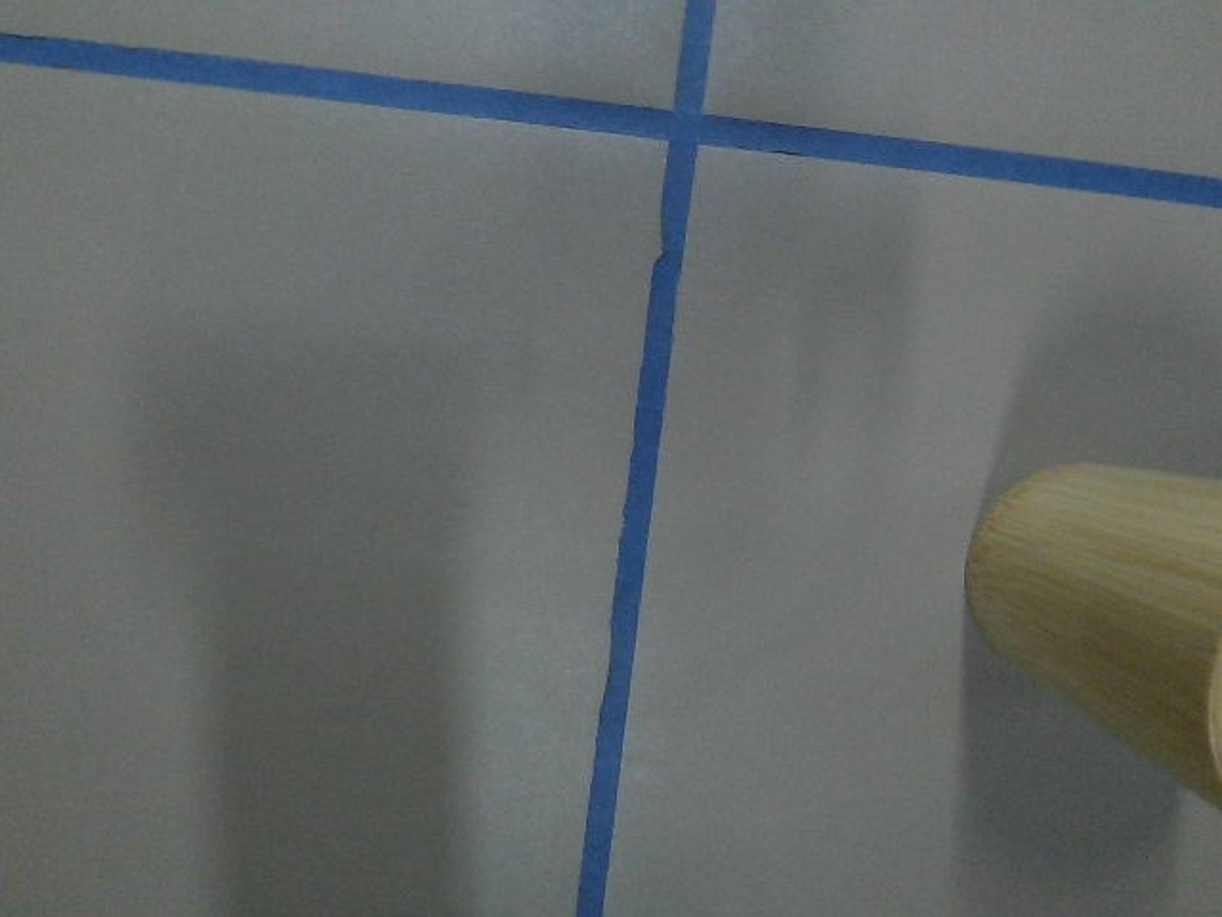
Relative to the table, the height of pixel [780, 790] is 0 mm.
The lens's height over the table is 311 mm.
